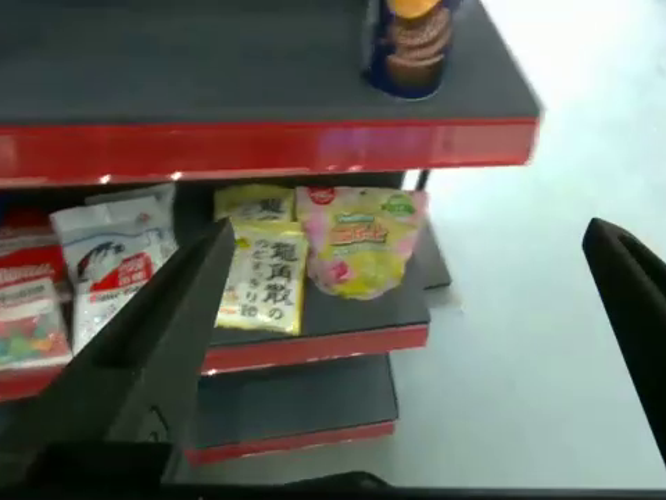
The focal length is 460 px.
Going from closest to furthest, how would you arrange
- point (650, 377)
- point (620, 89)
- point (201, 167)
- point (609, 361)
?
point (650, 377) → point (201, 167) → point (609, 361) → point (620, 89)

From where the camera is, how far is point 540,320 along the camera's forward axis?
141.3 cm

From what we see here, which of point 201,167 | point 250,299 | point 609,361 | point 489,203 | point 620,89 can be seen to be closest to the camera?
point 201,167

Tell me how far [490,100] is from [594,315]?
130.9cm

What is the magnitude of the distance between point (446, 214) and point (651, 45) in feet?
5.49

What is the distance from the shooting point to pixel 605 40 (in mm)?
2233

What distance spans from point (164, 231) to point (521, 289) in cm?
114.3

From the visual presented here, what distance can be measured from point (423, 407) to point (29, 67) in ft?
3.84

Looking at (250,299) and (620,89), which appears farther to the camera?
(620,89)

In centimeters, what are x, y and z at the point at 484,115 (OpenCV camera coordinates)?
(12.1, -10.7, 35.6)

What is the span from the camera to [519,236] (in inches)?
62.83

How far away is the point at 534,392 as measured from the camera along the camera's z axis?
1300 millimetres

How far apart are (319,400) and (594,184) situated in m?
1.46

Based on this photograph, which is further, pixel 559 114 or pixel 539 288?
pixel 559 114

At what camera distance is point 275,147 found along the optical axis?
34.2 cm

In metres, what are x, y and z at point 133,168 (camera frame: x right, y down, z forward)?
(-0.140, -0.057, 0.334)

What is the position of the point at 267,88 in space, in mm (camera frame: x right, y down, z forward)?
(-49, -122, 349)

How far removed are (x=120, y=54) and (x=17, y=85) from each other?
7.1cm

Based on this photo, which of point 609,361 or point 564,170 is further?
point 564,170

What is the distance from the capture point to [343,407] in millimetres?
930

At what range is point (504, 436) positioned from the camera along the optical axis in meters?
1.23

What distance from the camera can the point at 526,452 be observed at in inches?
46.99

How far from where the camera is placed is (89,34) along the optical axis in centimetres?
37.5
